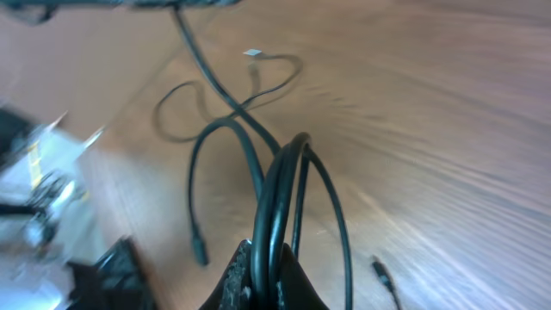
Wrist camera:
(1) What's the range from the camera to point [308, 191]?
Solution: approximately 458 millimetres
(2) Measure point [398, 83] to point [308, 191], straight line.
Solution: approximately 244 millimetres
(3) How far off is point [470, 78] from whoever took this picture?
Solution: approximately 430 millimetres
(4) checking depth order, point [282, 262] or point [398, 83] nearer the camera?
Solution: point [282, 262]
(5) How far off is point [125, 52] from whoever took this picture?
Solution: approximately 780 millimetres
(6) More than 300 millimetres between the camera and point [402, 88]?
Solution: yes
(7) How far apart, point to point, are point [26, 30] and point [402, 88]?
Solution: approximately 809 millimetres
